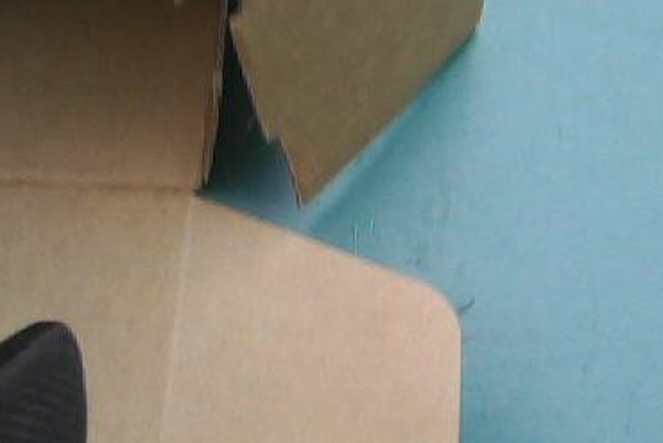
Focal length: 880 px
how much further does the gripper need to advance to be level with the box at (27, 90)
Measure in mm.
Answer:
Looks like 207 millimeters.
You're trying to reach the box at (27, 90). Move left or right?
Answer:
Left, judging by the image.
